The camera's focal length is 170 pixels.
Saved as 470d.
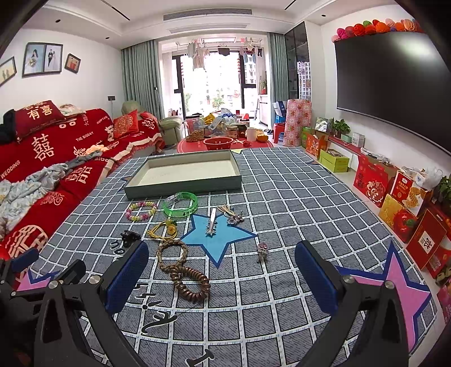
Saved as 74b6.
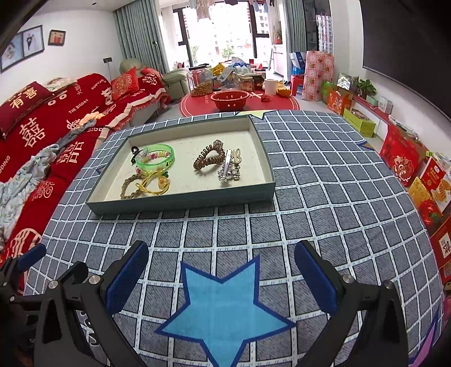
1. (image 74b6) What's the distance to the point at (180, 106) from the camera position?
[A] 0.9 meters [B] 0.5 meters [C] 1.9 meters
A
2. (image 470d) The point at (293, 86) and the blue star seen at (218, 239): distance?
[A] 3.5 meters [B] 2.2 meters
A
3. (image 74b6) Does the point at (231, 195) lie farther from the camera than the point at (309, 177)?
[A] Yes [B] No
B
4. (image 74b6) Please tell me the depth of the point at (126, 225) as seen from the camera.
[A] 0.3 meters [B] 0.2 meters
B
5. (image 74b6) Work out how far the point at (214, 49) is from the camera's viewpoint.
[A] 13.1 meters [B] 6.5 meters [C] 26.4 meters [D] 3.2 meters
D
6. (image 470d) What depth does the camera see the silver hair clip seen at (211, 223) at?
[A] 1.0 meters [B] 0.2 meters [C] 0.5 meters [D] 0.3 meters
D
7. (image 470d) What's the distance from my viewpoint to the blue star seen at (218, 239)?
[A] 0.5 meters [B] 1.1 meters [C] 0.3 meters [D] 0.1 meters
C
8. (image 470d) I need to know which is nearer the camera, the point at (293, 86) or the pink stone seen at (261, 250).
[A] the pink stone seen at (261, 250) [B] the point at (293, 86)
A
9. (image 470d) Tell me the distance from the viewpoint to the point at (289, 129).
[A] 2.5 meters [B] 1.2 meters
A
